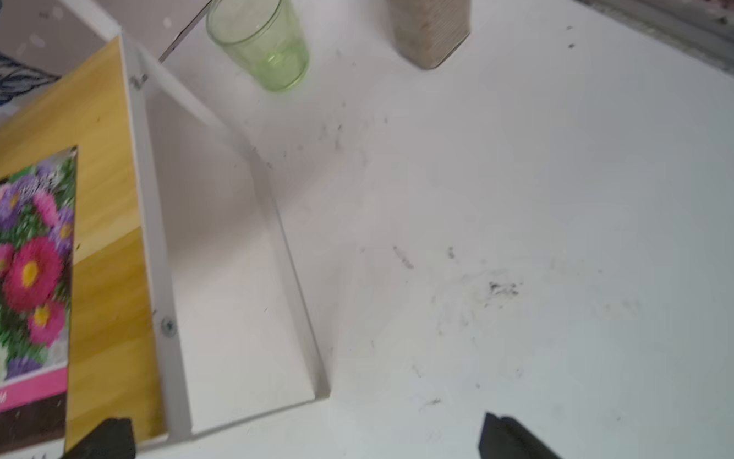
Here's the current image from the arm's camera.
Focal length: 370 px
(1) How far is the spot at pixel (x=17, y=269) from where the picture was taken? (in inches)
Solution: The spot at pixel (x=17, y=269) appears at a camera distance of 6.1 in.
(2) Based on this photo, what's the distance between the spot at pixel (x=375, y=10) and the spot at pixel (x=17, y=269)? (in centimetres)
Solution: The distance from the spot at pixel (x=375, y=10) to the spot at pixel (x=17, y=269) is 34.4 cm.
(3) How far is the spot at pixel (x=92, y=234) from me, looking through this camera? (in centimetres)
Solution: The spot at pixel (x=92, y=234) sits 15.1 cm from the camera.
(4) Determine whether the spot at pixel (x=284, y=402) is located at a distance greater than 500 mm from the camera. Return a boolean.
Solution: false
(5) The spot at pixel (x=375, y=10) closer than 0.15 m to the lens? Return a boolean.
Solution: false
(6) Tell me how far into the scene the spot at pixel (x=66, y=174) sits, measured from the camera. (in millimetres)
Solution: In camera coordinates, the spot at pixel (x=66, y=174) has a depth of 167 mm.
